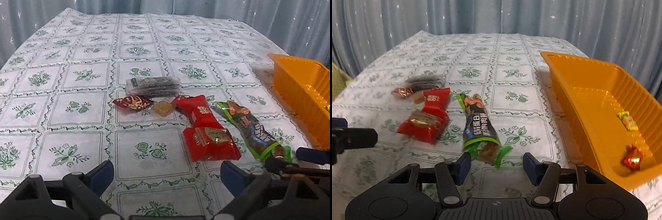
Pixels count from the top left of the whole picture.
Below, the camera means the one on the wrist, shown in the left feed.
### The small amber candy at 163,109: how wide in m? Answer in JSON.
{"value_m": 0.028}

